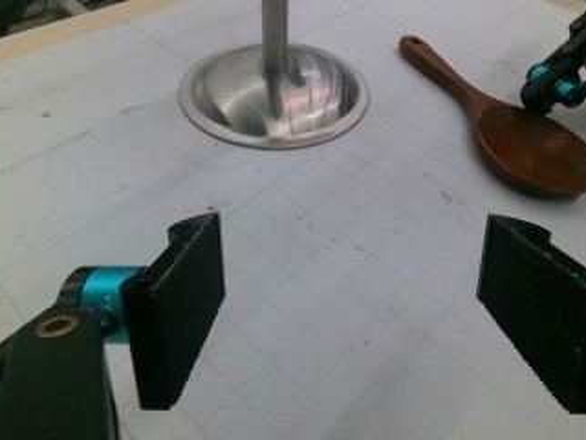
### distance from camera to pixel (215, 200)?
About 243 mm.

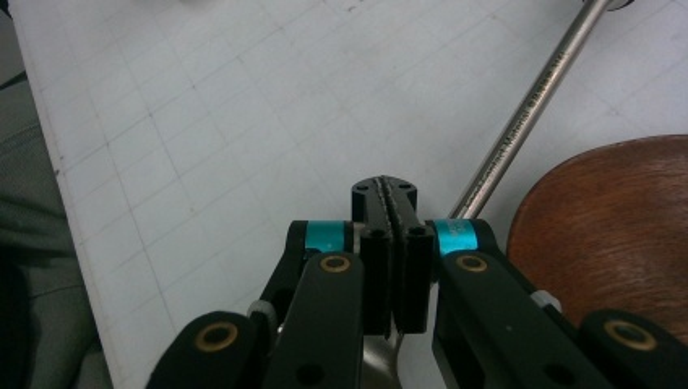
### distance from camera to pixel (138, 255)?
About 137 mm.

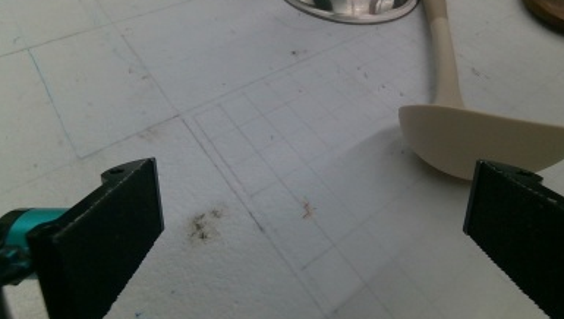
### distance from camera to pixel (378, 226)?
About 173 mm.

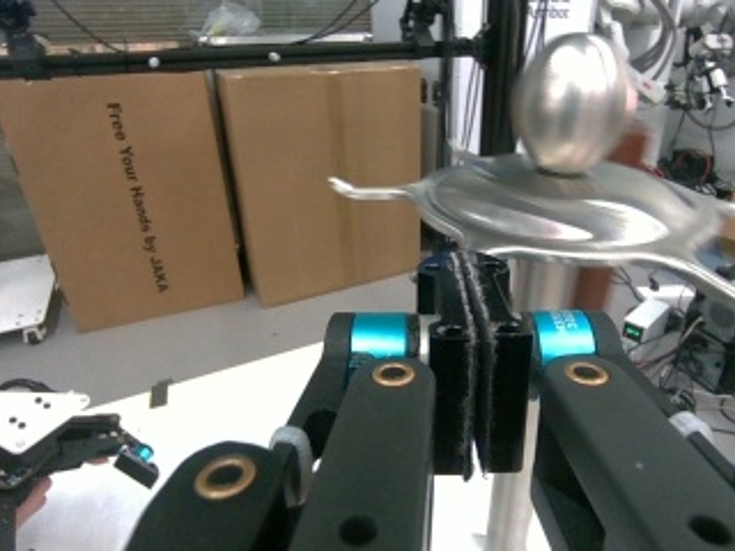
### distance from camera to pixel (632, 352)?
About 1609 mm.

